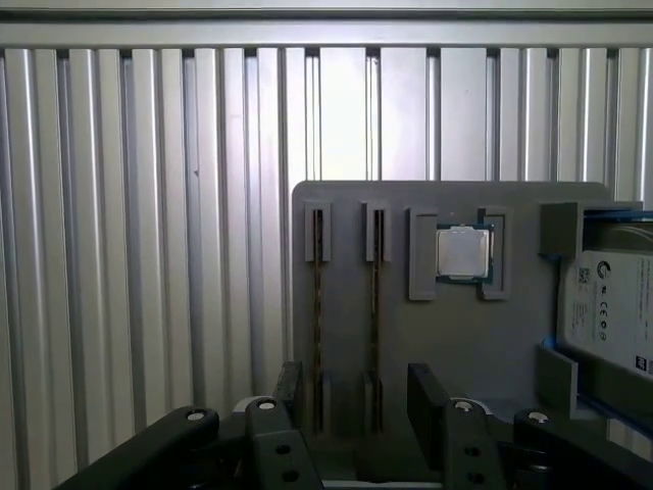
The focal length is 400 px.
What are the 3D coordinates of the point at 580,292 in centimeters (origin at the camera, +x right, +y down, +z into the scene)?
(14.9, 2.5, 23.5)

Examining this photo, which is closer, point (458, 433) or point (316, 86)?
point (458, 433)

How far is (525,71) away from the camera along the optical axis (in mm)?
260

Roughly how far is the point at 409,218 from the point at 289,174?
0.268ft

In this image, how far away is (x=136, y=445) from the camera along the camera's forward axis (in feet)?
0.288

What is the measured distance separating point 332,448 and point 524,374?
0.136 meters

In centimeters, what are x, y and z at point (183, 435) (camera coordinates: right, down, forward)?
(-3.3, 4.3, 9.2)

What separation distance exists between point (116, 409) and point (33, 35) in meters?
0.247

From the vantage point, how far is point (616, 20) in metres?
0.262

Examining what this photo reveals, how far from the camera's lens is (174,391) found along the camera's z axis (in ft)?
0.873

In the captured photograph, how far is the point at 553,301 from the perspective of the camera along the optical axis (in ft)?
0.857

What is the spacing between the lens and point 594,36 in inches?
10.23

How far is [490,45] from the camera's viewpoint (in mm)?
259

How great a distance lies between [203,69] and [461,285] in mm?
215

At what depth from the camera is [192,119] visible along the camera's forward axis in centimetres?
25.8

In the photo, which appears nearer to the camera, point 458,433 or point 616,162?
point 458,433

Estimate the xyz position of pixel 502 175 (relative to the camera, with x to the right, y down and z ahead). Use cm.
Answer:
(11.4, -4.8, 26.1)

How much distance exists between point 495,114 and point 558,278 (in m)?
0.114

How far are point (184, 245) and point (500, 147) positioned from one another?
215 millimetres

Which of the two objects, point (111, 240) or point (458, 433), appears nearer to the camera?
point (458, 433)

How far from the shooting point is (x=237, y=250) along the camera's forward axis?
262mm
